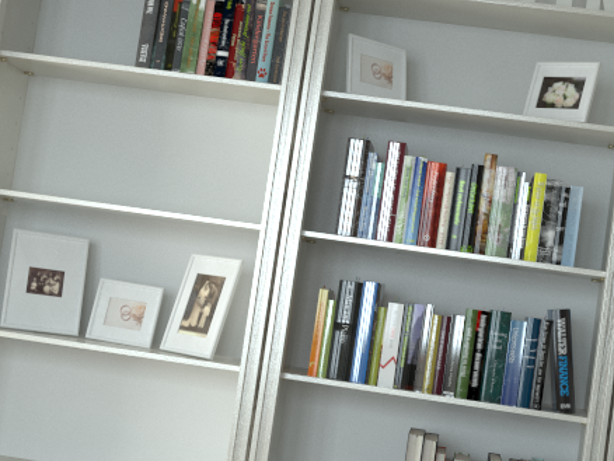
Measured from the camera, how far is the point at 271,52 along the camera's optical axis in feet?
11.8

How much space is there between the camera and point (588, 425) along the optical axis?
338 cm

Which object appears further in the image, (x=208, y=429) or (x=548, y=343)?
(x=208, y=429)

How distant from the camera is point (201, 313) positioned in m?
3.71

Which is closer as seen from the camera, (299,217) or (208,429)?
(299,217)

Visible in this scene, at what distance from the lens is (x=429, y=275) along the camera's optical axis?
151 inches

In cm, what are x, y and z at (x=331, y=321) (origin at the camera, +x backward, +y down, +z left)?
(-356, 26, -7)

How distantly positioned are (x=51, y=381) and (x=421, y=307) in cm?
123

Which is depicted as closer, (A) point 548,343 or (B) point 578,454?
(A) point 548,343

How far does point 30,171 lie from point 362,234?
1.15 meters

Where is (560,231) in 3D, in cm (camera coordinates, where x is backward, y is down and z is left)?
(-350, 0, -72)

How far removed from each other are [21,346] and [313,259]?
97 cm

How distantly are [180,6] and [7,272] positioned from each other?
956mm

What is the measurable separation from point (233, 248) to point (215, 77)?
23.0 inches

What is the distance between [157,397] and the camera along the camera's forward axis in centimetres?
391

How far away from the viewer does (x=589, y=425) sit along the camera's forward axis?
11.1 ft

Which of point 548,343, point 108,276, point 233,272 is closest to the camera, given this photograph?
point 548,343

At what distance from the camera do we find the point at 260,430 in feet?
11.5

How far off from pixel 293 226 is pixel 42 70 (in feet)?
3.28

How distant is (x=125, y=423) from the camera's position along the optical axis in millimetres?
3922

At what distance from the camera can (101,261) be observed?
396 centimetres

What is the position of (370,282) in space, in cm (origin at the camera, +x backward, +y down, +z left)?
(-355, 15, -18)

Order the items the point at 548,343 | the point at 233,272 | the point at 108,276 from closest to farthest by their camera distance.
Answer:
the point at 548,343 < the point at 233,272 < the point at 108,276
